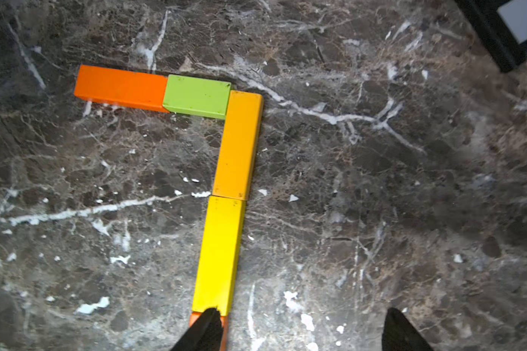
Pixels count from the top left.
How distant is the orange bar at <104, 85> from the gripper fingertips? The gap from the gripper tips to the orange bar at <104, 85> is around 26.6 centimeters.
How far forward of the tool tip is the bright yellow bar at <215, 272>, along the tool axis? The approach-axis offset between the TCP and the bright yellow bar at <215, 272> is 9.3 centimeters.
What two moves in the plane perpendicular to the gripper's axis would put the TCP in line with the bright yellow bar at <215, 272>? To line the gripper up with the bright yellow bar at <215, 272> in its own frame, it should move 7.1 centimeters to the left and 7.6 centimeters down.
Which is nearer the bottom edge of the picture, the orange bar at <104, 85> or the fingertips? The fingertips are closer to the bottom edge than the orange bar at <104, 85>.
